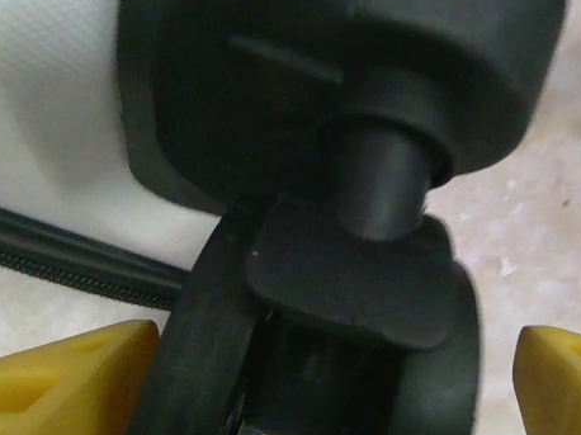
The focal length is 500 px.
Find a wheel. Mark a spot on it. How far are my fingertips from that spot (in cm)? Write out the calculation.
Where the fingertips would meet: pixel (339, 348), depth ≈ 9.4 cm
Wheel: pixel (187, 421), depth ≈ 6.4 cm
Forward = object depth − fingertip depth = 6.4 − 9.4 = -3.0 cm
Right of the fingertips ≈ -2.0 cm
Down from the fingertips ≈ -0.1 cm
Total distance = √(forward² + right² + down²) = √((-3.0)² + (-2.0)² + (-0.1)²) = 3.6 cm
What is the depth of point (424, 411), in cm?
6.7
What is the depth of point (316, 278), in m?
0.07
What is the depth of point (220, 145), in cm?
9.7
